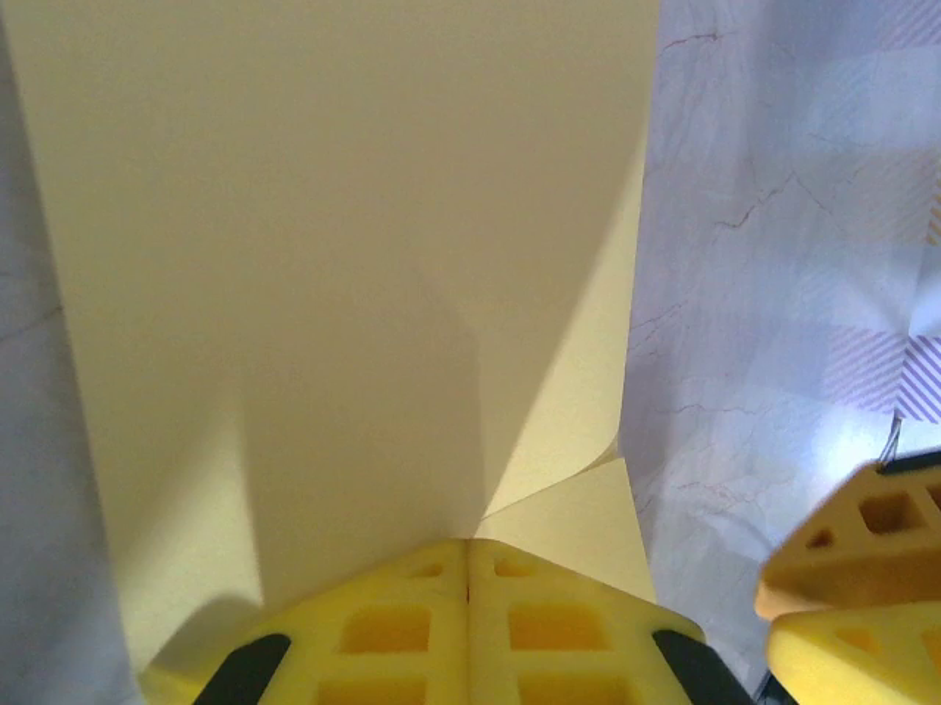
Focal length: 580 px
Input: distance from camera to the yellow paper near (341, 221)?
a. 6.9 cm
b. 4.0 cm
Output: a
Input: Work out how far left or right the yellow paper near (341, 221) is from the claw. Report lengths in cm.
Output: 1.5 cm to the left
